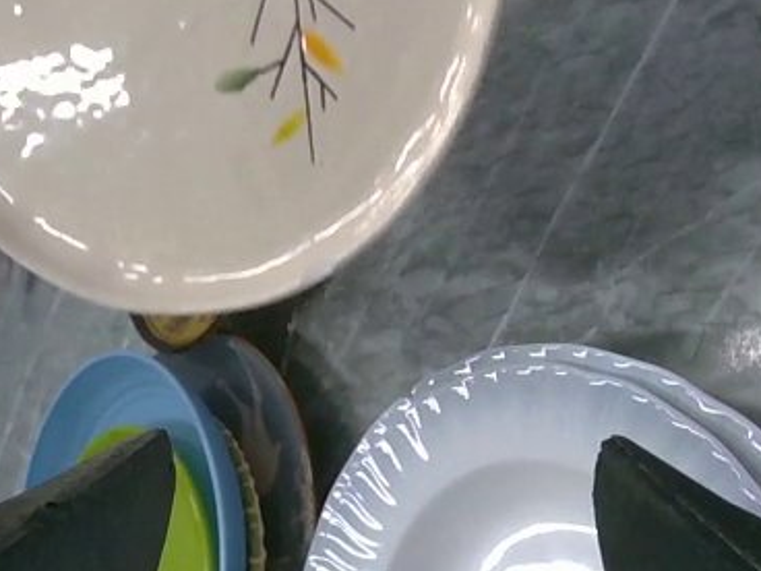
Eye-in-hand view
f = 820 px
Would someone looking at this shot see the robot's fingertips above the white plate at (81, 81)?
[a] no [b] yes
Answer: [a]
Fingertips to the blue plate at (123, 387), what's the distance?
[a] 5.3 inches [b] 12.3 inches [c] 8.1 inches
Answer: [b]
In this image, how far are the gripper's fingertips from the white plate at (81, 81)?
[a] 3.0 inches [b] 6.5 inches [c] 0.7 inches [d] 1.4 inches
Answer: [b]
